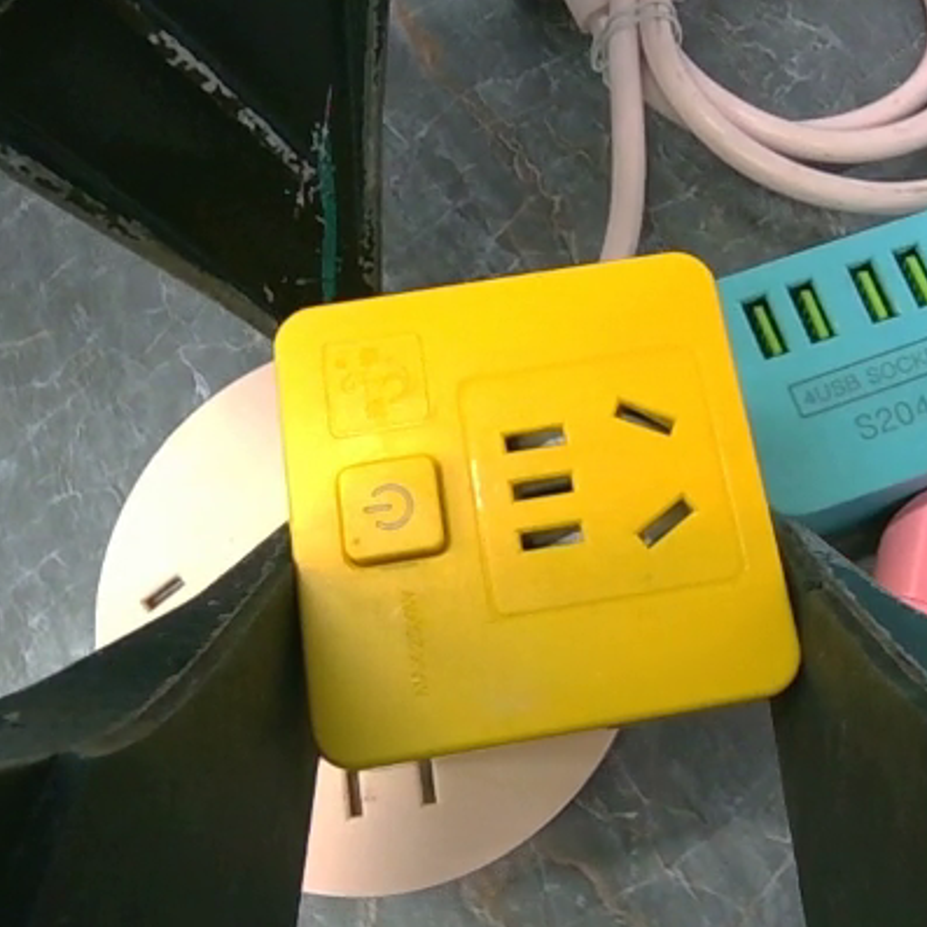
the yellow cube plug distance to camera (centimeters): 12
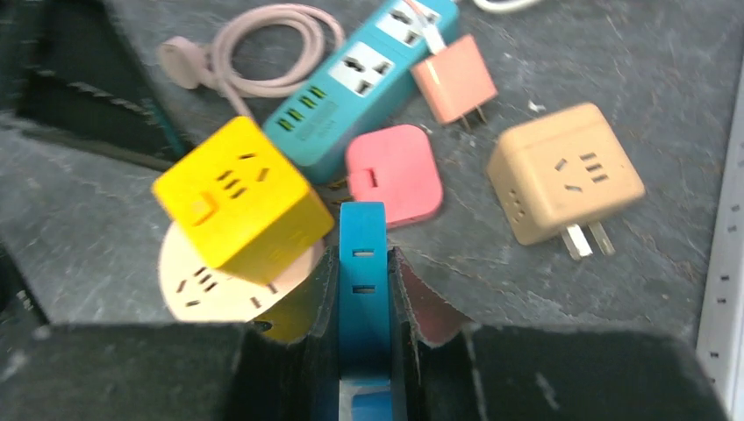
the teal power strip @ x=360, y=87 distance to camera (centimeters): 25
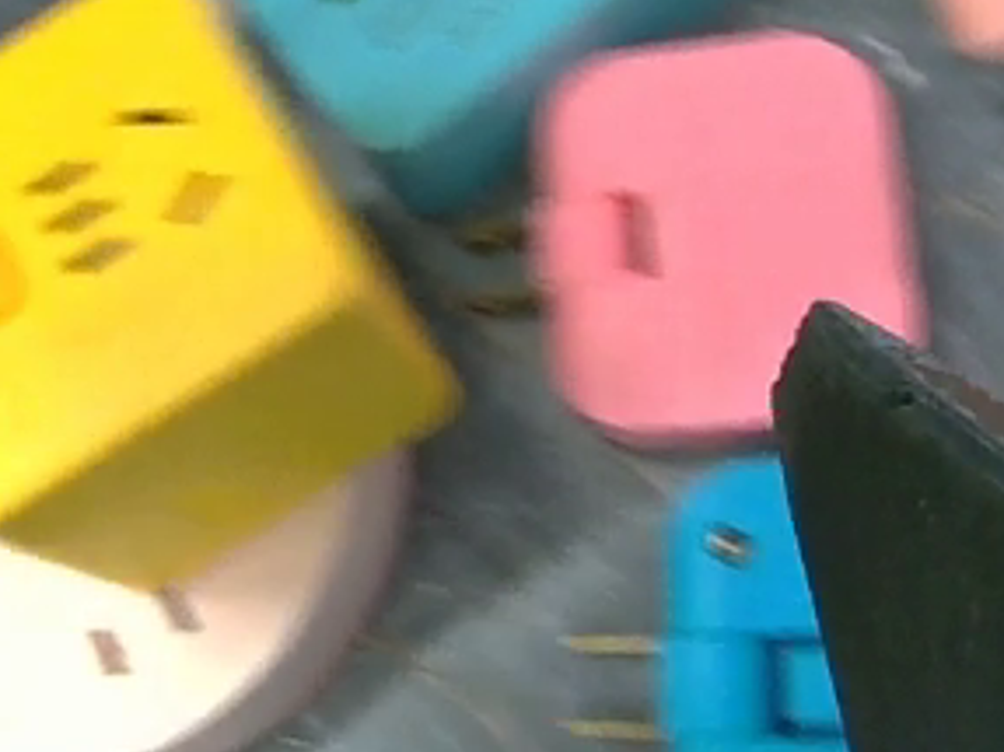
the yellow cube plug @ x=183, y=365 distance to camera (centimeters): 18
